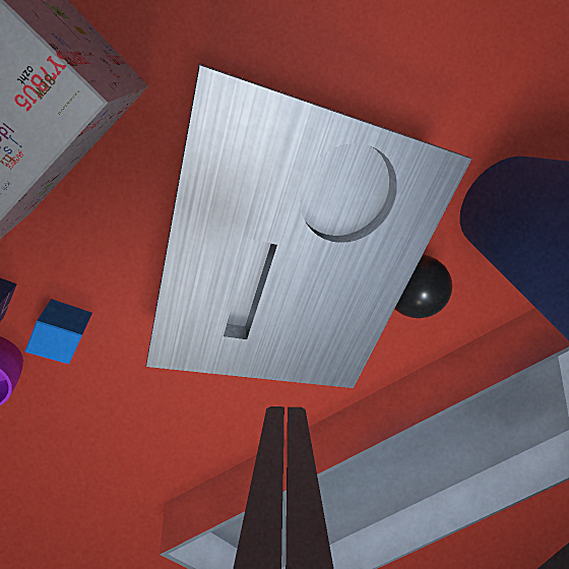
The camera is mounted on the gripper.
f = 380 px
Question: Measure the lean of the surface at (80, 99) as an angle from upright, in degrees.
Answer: 90

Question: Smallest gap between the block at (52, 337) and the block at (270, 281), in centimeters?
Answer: 3.8

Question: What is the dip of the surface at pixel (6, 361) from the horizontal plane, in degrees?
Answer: 87

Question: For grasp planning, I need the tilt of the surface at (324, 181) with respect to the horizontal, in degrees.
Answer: 0

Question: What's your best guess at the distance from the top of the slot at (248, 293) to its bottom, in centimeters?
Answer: 1.3

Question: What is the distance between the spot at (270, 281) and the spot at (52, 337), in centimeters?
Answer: 13.4

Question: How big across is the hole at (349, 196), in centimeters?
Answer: 4.8

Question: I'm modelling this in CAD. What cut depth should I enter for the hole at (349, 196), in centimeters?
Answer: 0.9

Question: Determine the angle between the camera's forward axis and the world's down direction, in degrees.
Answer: 32

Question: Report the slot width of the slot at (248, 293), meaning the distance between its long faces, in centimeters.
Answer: 1.4

